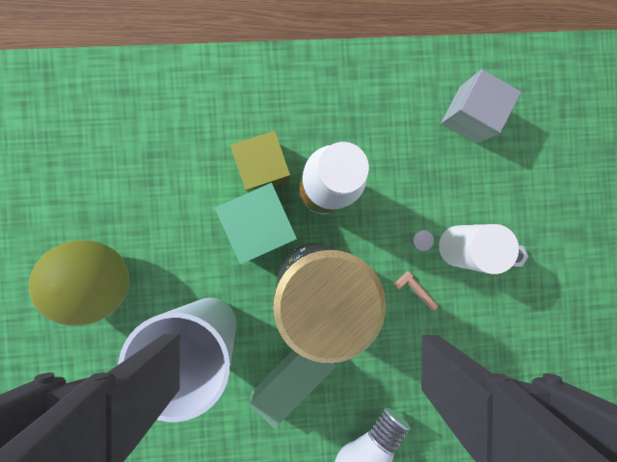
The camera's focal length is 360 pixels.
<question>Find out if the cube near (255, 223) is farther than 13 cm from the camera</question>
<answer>yes</answer>
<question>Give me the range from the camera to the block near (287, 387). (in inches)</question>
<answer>11.9 in</answer>
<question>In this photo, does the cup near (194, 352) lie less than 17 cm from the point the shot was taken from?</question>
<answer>no</answer>
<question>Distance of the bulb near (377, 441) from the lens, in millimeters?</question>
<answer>300 mm</answer>
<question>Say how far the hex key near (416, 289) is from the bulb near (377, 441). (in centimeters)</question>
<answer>13.2 cm</answer>
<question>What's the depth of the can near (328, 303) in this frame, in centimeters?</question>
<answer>20.6 cm</answer>
